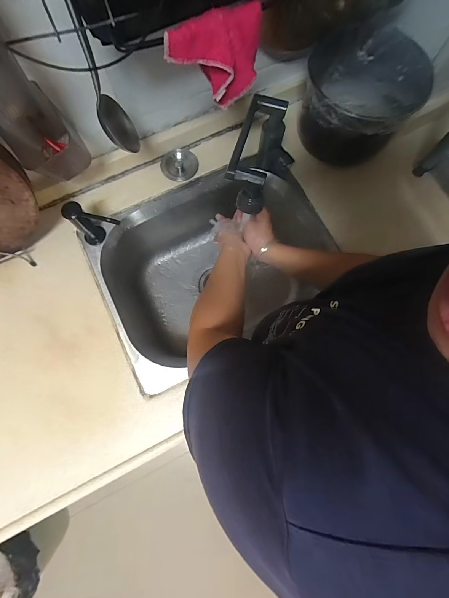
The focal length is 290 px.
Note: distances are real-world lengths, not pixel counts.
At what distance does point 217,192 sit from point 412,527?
2.277 feet

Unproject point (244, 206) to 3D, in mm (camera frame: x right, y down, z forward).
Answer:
(35, -160, 495)

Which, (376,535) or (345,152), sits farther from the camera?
(345,152)

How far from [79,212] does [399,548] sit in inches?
23.67

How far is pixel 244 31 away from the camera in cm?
33.4

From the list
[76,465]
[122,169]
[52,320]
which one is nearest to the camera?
[76,465]

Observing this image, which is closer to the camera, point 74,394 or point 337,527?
point 337,527

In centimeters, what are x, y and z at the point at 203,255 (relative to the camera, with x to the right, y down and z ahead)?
(-6.0, -12.7, 83.3)

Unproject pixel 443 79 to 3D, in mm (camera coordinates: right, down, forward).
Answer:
(464, -467, 602)

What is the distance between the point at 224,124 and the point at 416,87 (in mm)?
387

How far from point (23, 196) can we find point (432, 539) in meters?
0.606

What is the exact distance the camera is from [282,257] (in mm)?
522

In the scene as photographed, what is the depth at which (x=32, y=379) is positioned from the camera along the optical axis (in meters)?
0.577

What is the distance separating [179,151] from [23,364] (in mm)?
564

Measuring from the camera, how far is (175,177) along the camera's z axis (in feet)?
2.146

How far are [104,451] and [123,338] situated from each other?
20.8cm

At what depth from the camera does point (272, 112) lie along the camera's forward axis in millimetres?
543

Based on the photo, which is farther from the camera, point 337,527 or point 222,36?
point 222,36

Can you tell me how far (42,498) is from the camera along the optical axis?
52.0 centimetres

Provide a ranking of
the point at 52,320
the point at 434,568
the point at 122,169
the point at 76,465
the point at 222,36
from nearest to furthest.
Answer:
the point at 434,568 < the point at 222,36 < the point at 76,465 < the point at 52,320 < the point at 122,169

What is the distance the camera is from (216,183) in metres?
0.678

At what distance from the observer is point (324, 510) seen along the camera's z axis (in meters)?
0.105

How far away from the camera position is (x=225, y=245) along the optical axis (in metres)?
0.518
